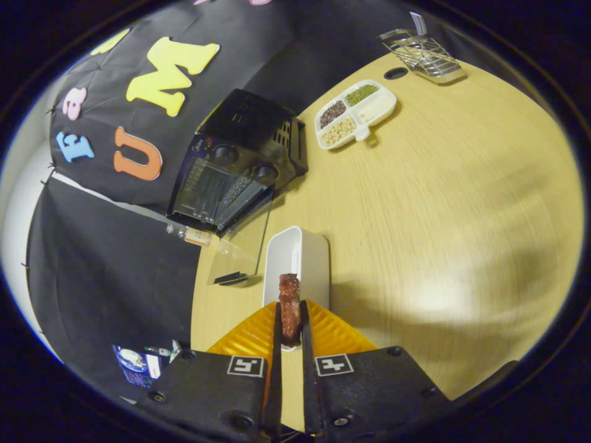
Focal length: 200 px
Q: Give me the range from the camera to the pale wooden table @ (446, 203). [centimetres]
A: ~14.1 centimetres
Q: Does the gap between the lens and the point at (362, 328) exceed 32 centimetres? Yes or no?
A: no
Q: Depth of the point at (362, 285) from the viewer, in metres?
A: ~0.182 metres
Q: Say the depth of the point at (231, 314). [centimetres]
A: ~39.5 centimetres
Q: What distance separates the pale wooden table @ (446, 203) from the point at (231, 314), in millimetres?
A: ~467 millimetres
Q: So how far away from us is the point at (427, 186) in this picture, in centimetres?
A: ~16.3 centimetres
